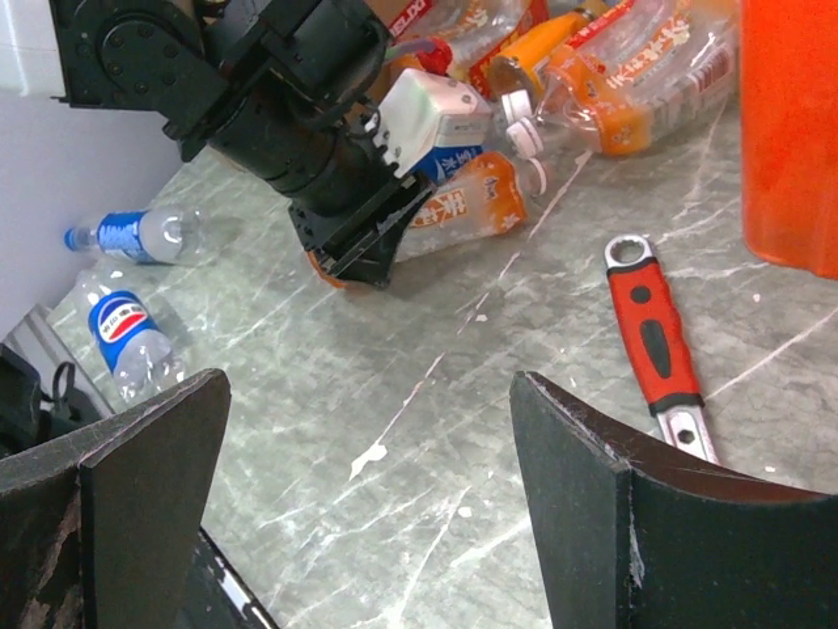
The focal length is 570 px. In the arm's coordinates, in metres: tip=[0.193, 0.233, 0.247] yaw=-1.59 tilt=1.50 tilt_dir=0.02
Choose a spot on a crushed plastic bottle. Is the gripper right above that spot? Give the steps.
Crushed plastic bottle: at (644, 77)
Spot straight below the gripper: (562, 564)
Offset right in the image: about 0.128 m
Offset up in the image: about 0.321 m
Image right, in the arm's axes = (cos(yaw), sin(yaw)) = (cos(-1.59), sin(-1.59)) = (-0.019, -1.000)
Image up, in the arm's axes = (-sin(yaw), cos(yaw)) = (1.000, -0.019)
Move = offset right * image right + offset up * image up = 0.128 * (-0.019, -1.000) + 0.321 * (1.000, -0.019) = (0.319, -0.134) m
New position = tip + move = (0.193, 0.233) + (0.319, -0.134) = (0.512, 0.099) m
Distance to move = sqrt(0.319^2 + (-0.134)^2) = 0.346 m
Lined up (within 0.02 m)? 0.346 >= 0.02, so no
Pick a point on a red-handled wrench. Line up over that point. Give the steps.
Red-handled wrench: at (648, 320)
Spot straight below the gripper: (562, 564)
Offset right in the image: about 0.080 m
Offset up in the image: about 0.133 m
Image right, in the arm's axes = (cos(yaw), sin(yaw)) = (cos(-1.59), sin(-1.59)) = (-0.019, -1.000)
Image up, in the arm's axes = (-sin(yaw), cos(yaw)) = (1.000, -0.019)
Move = offset right * image right + offset up * image up = 0.080 * (-0.019, -1.000) + 0.133 * (1.000, -0.019) = (0.131, -0.083) m
New position = tip + move = (0.193, 0.233) + (0.131, -0.083) = (0.324, 0.150) m
Distance to move = sqrt(0.131^2 + (-0.083)^2) = 0.155 m
Already lined up (within 0.02 m)? 0.155 >= 0.02, so no
